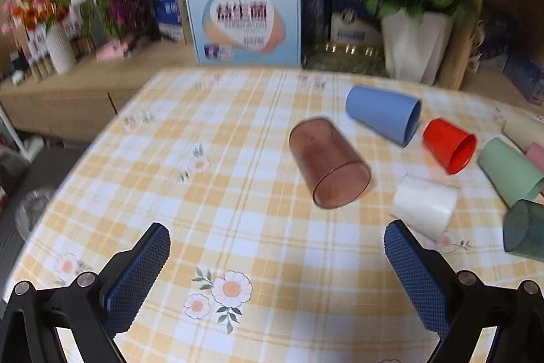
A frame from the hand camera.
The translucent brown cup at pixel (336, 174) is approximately 62 mm in width.
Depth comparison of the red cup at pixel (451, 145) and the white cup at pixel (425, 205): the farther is the red cup.
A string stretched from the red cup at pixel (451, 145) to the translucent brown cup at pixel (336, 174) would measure 175 mm.
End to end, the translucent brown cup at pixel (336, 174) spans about 107 mm.
